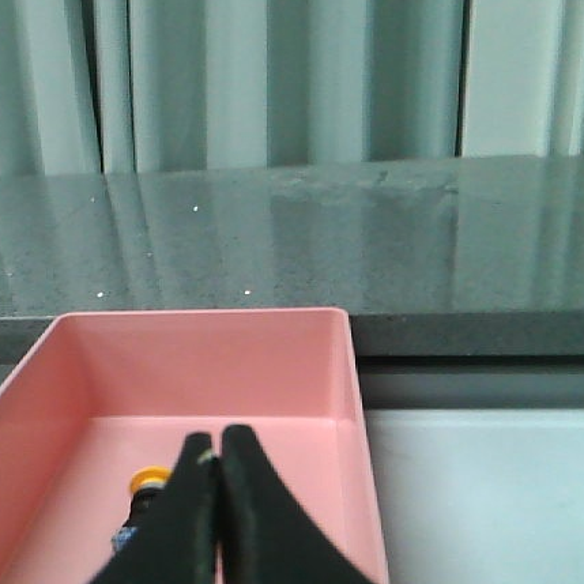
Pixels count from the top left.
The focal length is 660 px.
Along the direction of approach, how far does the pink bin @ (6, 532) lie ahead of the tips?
0.256 metres.
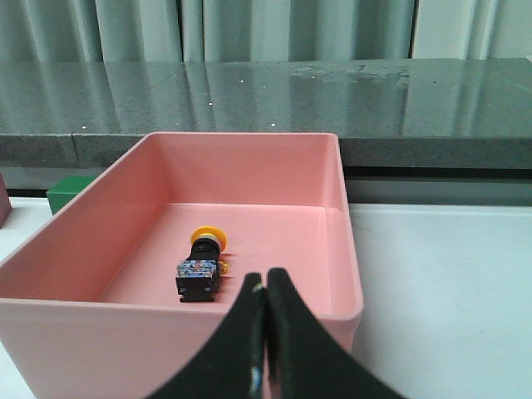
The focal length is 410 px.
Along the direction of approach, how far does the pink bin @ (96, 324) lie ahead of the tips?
0.099 metres.
